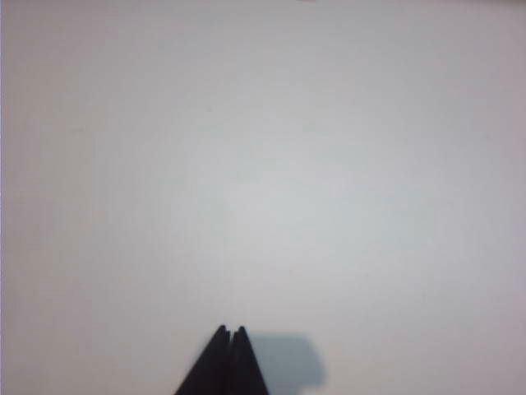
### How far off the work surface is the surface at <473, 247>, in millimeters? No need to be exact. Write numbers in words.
Zero millimetres

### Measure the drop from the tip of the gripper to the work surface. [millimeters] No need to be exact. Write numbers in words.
One hundred eighty millimetres

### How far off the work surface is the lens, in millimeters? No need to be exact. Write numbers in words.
Two hundred eighty-one millimetres

